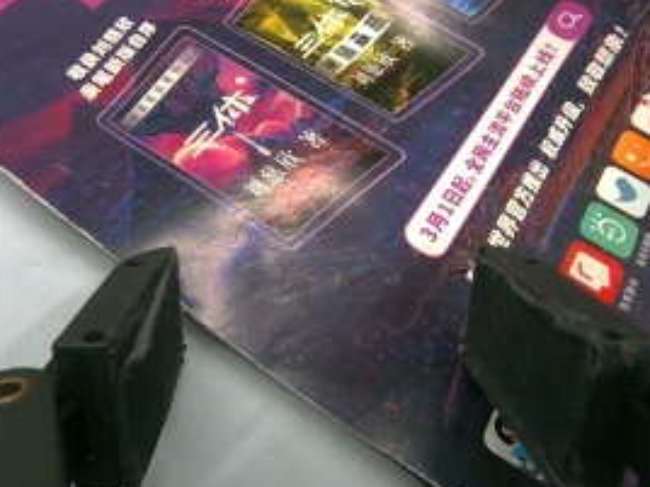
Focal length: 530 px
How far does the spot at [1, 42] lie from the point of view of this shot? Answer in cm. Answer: 12.1 cm
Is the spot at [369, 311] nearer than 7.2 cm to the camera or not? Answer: no
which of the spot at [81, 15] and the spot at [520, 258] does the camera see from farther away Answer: the spot at [81, 15]
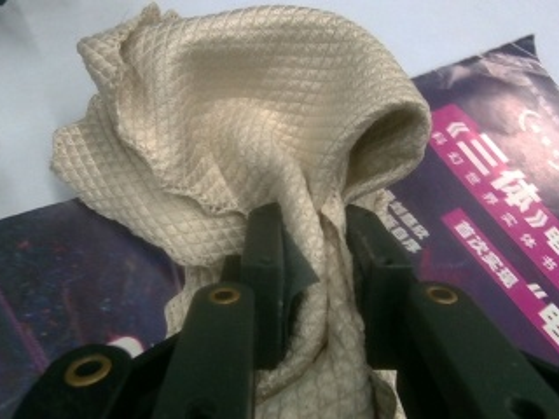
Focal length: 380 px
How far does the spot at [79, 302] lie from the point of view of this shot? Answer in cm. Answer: 9.6 cm
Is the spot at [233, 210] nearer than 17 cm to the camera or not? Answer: yes
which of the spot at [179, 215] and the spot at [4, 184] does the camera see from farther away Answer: the spot at [4, 184]
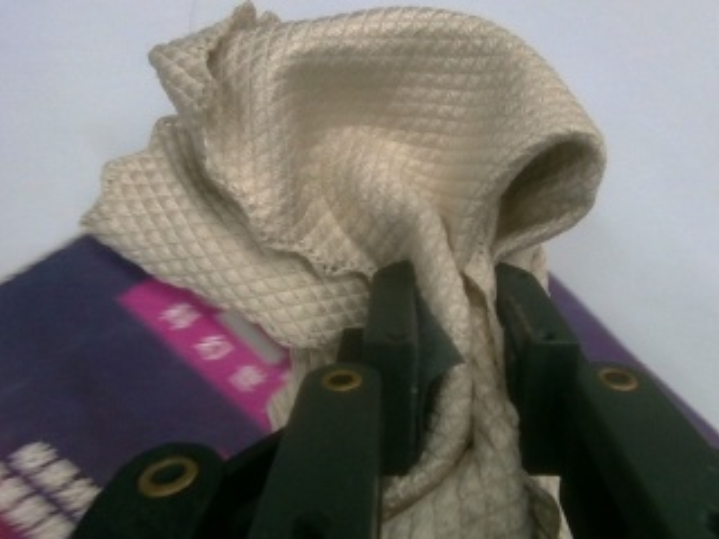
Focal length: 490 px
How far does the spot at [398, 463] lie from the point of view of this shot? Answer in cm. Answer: 7.2 cm
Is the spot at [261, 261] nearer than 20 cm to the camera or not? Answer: yes
